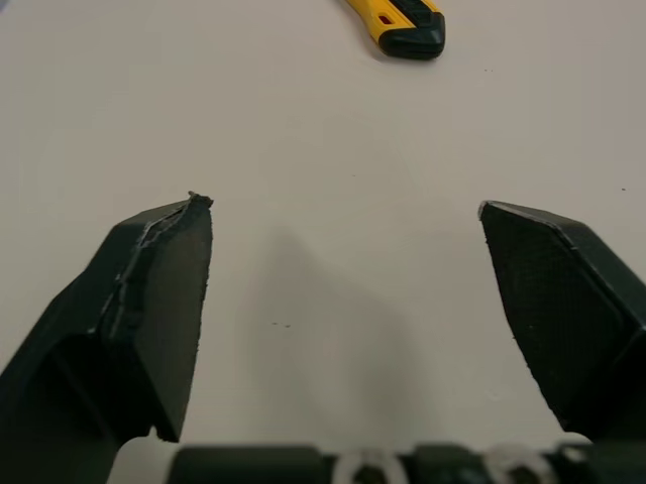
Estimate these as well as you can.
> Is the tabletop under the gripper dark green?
No, the tabletop is a pale off-white or grey.
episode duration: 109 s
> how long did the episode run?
The episode ran for 109 s.
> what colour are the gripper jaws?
black
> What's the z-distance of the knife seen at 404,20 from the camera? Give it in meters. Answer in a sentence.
The knife seen at 404,20 lies at roughly 0.228 metres from the camera.
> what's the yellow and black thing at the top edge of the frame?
It looks like a utility knife, partly cut off by the top of the frame.
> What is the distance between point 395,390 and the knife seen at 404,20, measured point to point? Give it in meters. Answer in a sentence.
Between point 395,390 and the knife seen at 404,20, the distance is 0.207 metres.
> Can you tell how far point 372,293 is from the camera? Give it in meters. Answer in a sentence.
Point 372,293 sits 0.134 metres from the camera.
